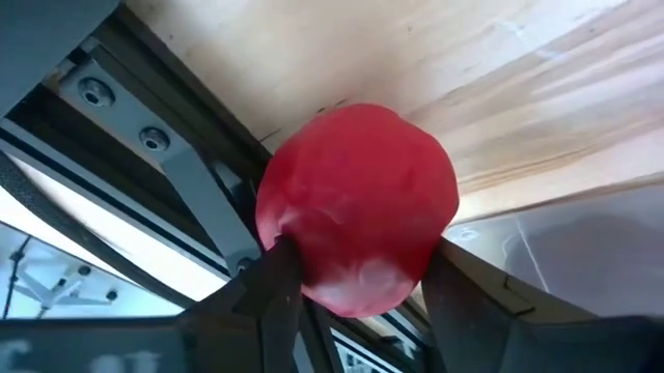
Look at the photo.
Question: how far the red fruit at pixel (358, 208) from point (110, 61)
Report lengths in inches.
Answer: About 3.4 inches, straight-line.

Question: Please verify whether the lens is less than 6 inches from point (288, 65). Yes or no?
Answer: Yes.

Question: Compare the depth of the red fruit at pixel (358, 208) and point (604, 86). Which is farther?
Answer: Point (604, 86) sits farther back.

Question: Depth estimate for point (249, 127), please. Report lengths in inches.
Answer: The camera is 5.4 inches from point (249, 127).

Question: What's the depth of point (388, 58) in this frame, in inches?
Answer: 4.4 inches.

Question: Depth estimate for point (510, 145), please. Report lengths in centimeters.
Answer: I'd say 13.3 centimeters.

